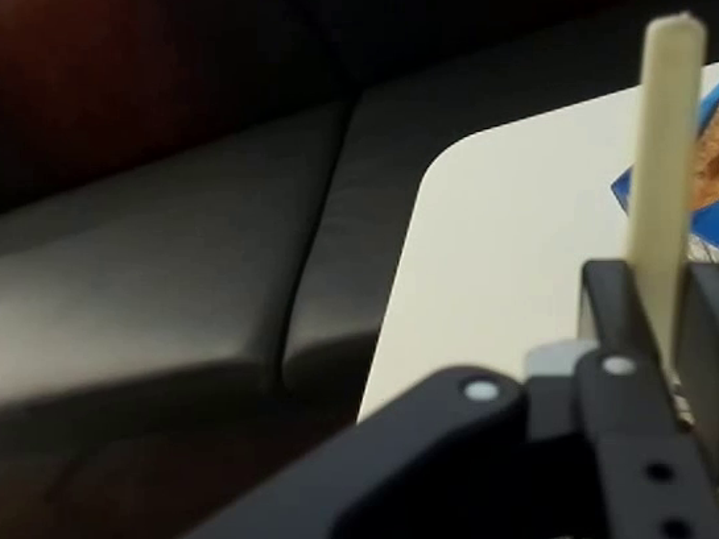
Input: Give me the depth of the pale plastic knife near (666, 131).
Output: Maybe 0.5 ft.
Input: need distance the pale plastic knife near (666, 131) to pixel (95, 502)
Output: About 4.6 ft, straight-line.
Input: From where this photo was taken, how far away is pixel (180, 185)?
Output: Looks like 4.6 ft.
Input: quick q: pixel (603, 136) farther from cam than pixel (95, 502)? (Y/N)
Output: N
Input: Estimate depth: pixel (314, 255).
Output: It's 3.8 ft away.
